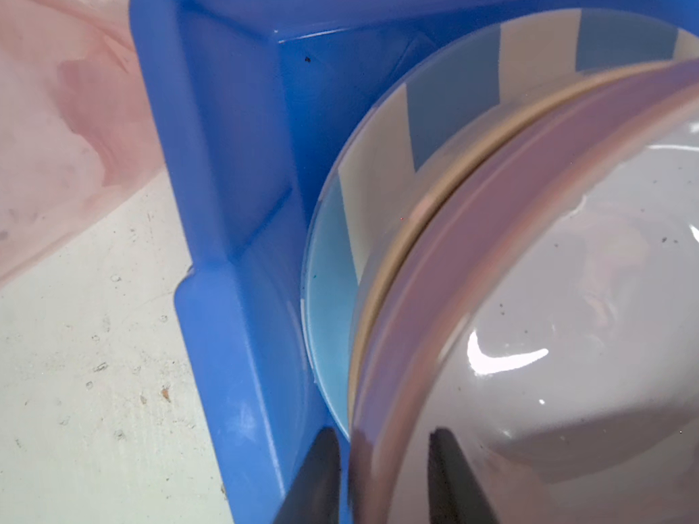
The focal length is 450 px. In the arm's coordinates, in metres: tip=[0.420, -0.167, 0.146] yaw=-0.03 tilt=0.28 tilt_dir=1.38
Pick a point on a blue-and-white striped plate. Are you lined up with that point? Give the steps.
Blue-and-white striped plate: at (531, 50)
Spot straight below the gripper: (381, 462)
Gap right in the image ≈ 0.056 m
Gap up in the image ≈ 0.086 m
Image right, in the arm's axes = (cos(yaw), sin(yaw)) = (cos(-0.03), sin(-0.03)) = (1.000, -0.030)
Image up, in the arm's axes = (-sin(yaw), cos(yaw)) = (0.030, 1.000)
Move = gap right * image right + gap up * image up = 0.056 * (1.000, -0.030) + 0.086 * (0.030, 1.000) = (0.059, 0.084) m
New position = tip + move = (0.420, -0.167) + (0.059, 0.084) = (0.479, -0.083) m
Length of the move = sqrt(0.059^2 + 0.084^2) = 0.103 m
Lined up (within 0.02 m)? 0.103 >= 0.02, so no
